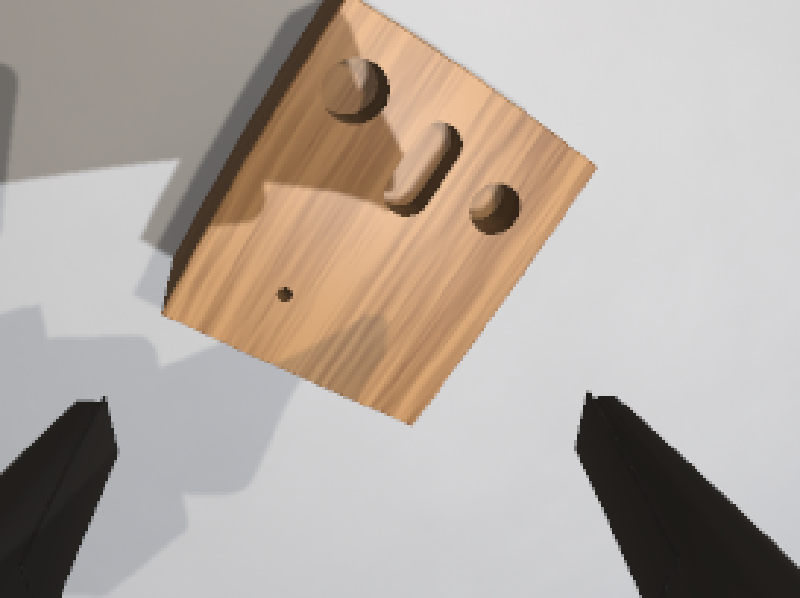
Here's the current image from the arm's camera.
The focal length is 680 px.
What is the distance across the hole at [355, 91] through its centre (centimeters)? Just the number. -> 1.7
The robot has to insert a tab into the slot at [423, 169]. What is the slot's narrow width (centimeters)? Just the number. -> 1.3
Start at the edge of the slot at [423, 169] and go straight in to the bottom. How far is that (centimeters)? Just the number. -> 1.0
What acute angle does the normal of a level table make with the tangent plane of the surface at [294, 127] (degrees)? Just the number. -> 90
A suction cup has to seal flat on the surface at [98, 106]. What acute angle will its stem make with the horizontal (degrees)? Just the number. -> 90
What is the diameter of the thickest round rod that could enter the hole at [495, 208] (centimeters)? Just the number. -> 1.5
